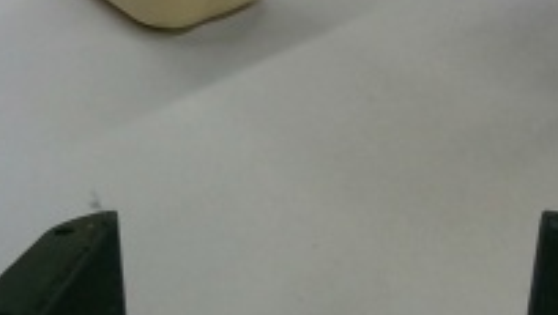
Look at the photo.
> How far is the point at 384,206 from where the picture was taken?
227 mm.
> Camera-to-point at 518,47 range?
335 mm.
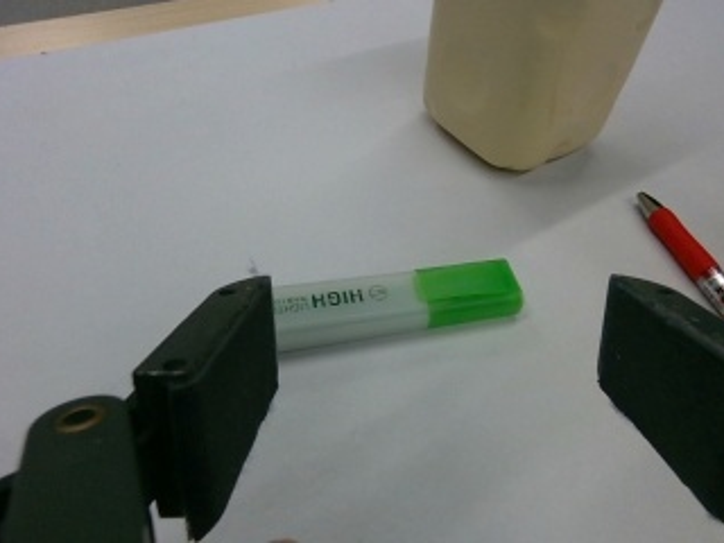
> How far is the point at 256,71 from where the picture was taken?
318 mm.
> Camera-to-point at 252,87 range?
304 mm.
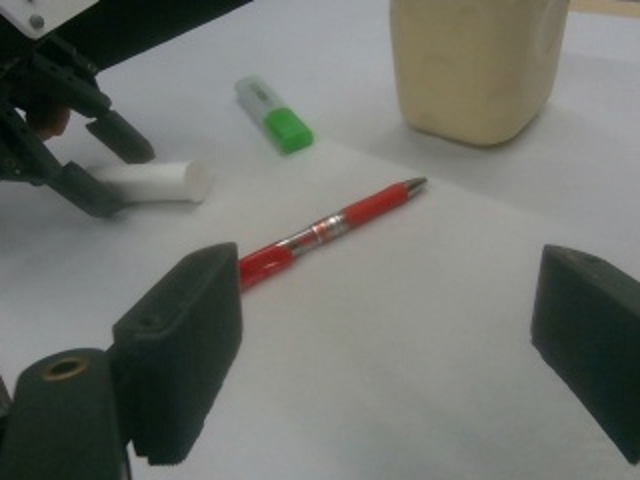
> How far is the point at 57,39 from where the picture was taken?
276 mm.
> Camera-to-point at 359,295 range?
209 mm.
